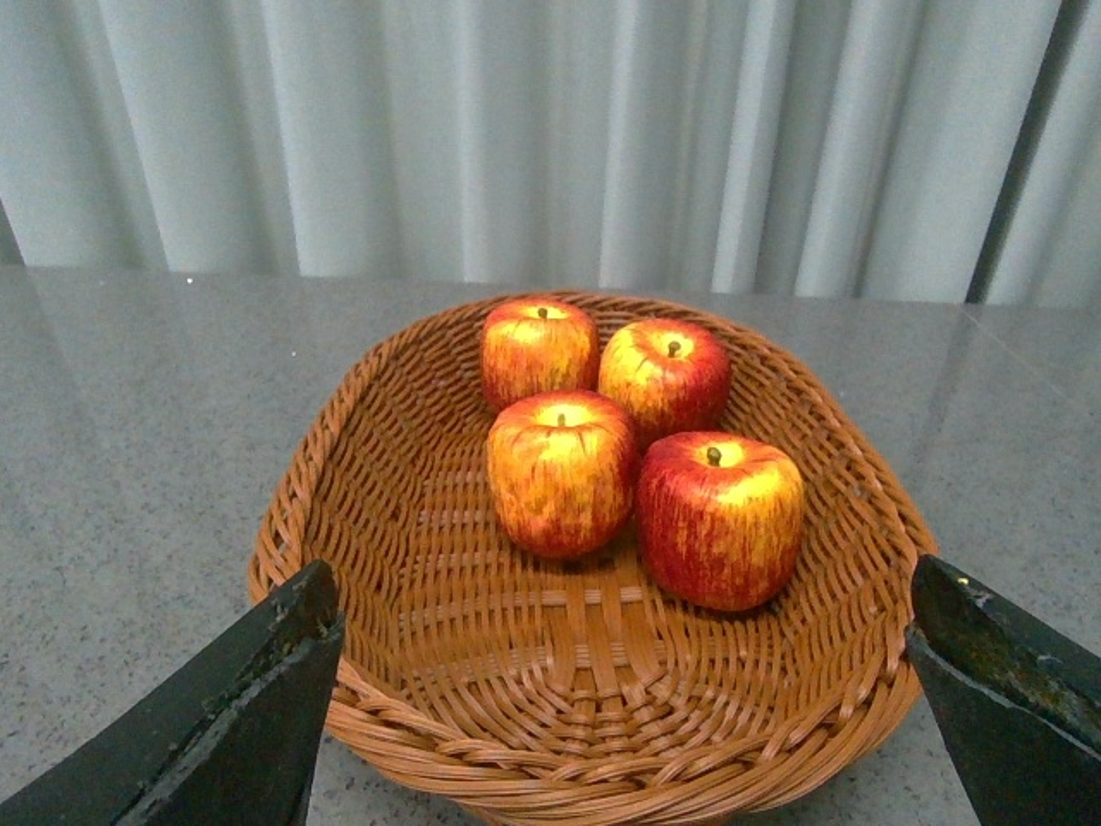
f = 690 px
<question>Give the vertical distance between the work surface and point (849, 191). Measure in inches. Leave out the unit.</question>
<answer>3.9</answer>
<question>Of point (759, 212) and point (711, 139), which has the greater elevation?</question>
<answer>point (711, 139)</answer>
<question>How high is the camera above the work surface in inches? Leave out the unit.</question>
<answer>8.5</answer>
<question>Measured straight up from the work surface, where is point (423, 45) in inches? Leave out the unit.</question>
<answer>8.1</answer>
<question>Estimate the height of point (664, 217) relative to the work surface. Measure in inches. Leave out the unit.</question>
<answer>2.5</answer>
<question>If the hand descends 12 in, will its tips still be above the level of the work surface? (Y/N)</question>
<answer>N.</answer>
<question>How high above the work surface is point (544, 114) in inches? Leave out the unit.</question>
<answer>6.0</answer>
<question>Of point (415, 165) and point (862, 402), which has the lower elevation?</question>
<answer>point (862, 402)</answer>
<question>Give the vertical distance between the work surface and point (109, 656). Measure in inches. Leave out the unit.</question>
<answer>0.0</answer>
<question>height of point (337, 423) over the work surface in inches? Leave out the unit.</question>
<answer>2.6</answer>
